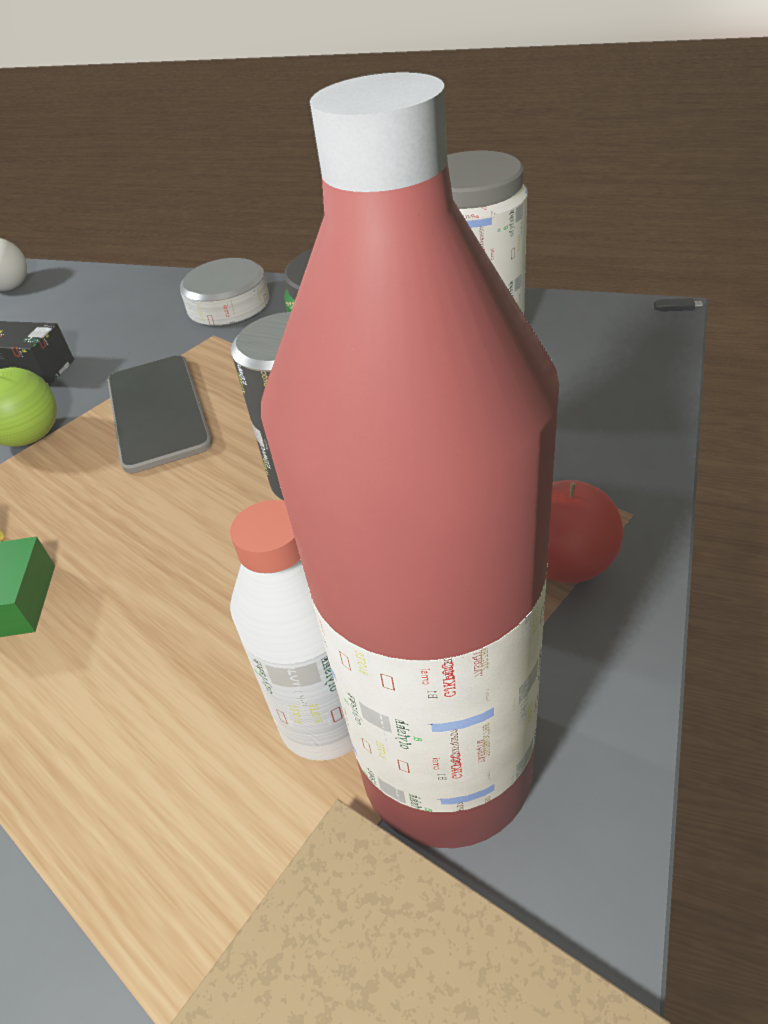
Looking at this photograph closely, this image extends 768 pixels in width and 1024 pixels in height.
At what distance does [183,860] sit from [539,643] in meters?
0.212

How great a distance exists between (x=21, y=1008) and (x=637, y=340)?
0.611 m

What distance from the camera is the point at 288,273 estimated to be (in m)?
0.556

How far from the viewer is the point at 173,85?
14.438 ft

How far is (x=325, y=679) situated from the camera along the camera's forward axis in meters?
0.340

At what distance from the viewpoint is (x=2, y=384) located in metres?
0.582

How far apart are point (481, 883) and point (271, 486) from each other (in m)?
0.300

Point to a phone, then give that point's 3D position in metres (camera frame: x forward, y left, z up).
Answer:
(157, 414), at (0.619, 0.190, 0.082)

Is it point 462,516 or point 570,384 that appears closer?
point 462,516

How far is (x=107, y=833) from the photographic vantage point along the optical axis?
0.371m

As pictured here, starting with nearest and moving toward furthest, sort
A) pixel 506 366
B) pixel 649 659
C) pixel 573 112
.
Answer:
pixel 506 366, pixel 649 659, pixel 573 112

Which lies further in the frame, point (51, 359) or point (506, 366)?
point (51, 359)

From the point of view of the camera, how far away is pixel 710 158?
2748mm

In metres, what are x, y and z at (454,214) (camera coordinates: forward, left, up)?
(0.178, -0.017, 0.072)

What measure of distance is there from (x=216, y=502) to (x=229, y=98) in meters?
4.252

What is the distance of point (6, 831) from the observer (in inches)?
14.88

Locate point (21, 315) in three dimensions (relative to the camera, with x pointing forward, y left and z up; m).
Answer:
(0.797, 0.393, 0.213)

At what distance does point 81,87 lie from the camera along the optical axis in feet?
15.143
